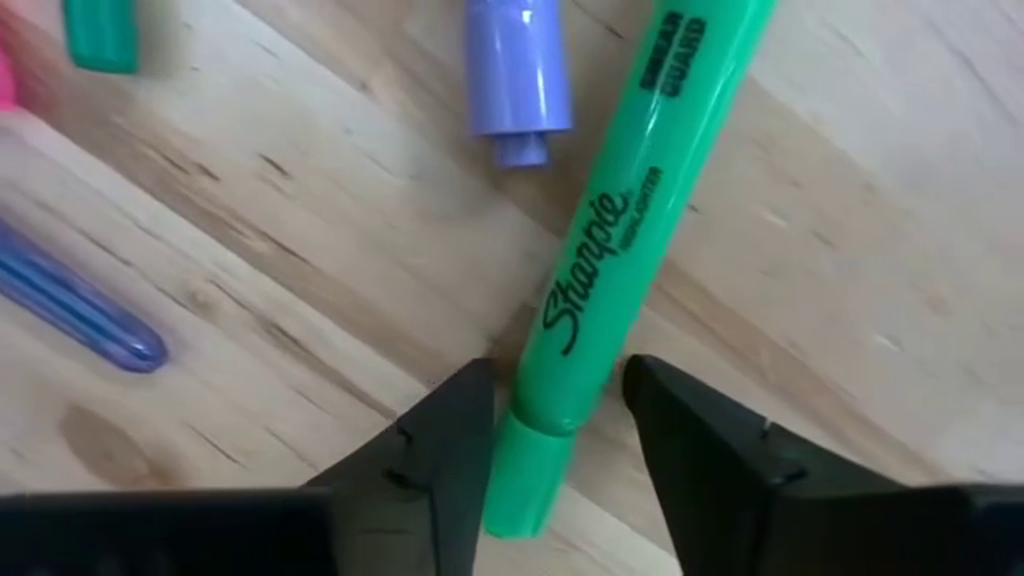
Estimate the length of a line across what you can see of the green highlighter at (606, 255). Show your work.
Actual size ~ 1.5 cm
Opposite edges: (567, 238), (653, 276)
Size in pixels = sqrt((653 - 567)**2 + (276 - 238)**2) = 94 px
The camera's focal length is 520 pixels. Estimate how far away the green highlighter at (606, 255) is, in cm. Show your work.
Distance from the camera = focal length * actual size / size in pixels = 520 * 1.5 / 94 = 8.3 cm
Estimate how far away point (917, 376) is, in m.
0.095
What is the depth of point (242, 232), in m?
0.089
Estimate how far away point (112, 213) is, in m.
0.088
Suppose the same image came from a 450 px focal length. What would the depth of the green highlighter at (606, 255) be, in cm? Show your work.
Distance from the camera = focal length * actual size / size in pixels = 450 * 1.5 / 94 = 7.2 cm
